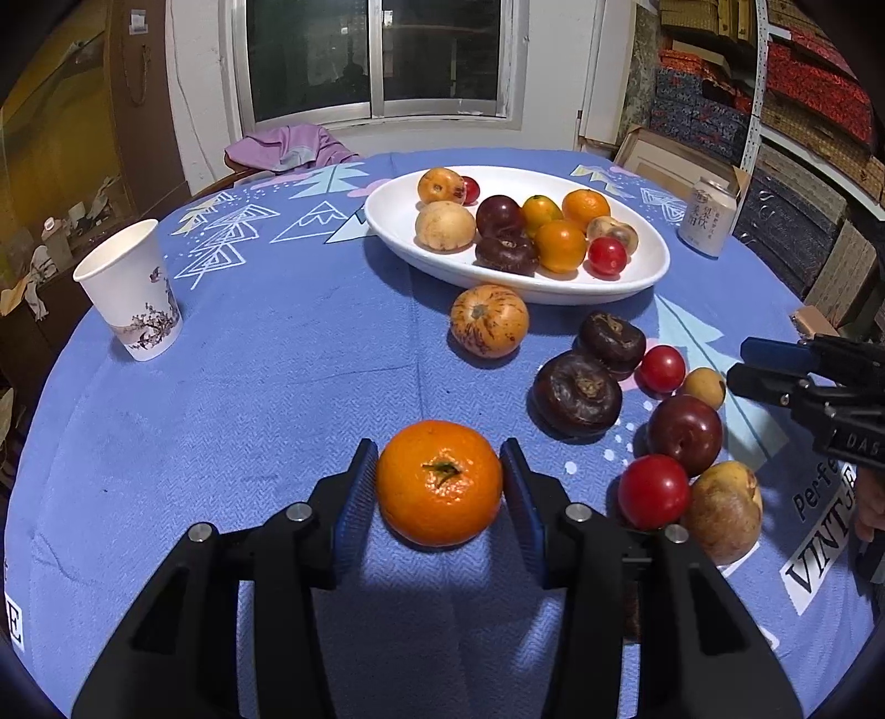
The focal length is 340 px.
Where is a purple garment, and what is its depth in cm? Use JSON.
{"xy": [288, 145], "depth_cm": 79.8}
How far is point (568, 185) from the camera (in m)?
0.322
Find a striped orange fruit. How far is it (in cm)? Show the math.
Location: (488, 321)
Endpoints: (462, 293), (517, 348)
Size in the image = √((517 − 462)² + (348 − 293)²) = 78 px
Real size ≈ 4.0 cm
Distance = focal length × real size / size in the image = 340 × 4.0 / 78 = 17.4 cm
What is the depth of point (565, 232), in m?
0.206
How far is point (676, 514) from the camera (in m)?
0.097
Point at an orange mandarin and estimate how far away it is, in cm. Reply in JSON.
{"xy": [440, 483], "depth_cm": 9.7}
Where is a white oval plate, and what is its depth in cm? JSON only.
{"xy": [399, 222], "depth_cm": 27.1}
